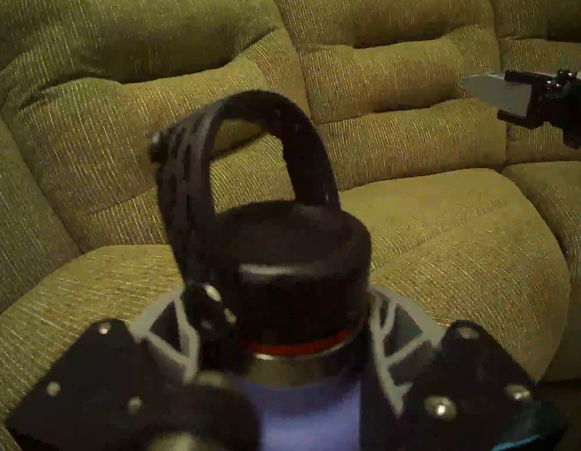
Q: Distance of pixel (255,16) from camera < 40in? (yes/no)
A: Yes.
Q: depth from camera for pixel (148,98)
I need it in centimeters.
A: 50.0cm.
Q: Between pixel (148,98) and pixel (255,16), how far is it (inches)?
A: 15.0in.
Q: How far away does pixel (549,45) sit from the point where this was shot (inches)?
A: 27.2in.
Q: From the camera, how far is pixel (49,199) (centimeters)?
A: 45.4cm.
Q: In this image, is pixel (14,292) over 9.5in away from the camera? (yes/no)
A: Yes.
